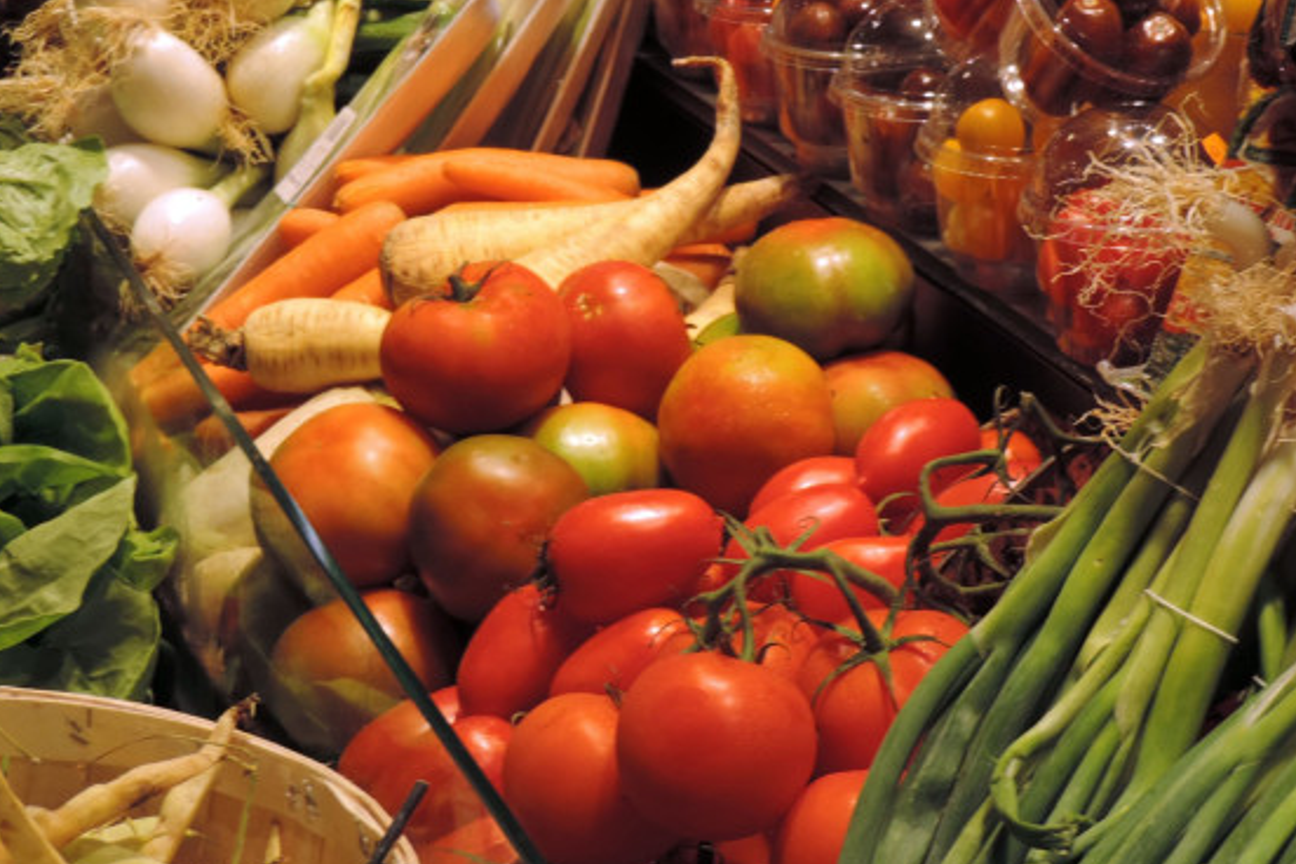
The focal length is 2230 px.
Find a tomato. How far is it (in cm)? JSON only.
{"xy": [714, 745], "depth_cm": 73.7}
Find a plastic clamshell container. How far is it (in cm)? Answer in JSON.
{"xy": [1109, 8], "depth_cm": 93.8}
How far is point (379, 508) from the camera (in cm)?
93.6
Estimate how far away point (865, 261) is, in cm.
104.0
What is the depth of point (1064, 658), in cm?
70.6
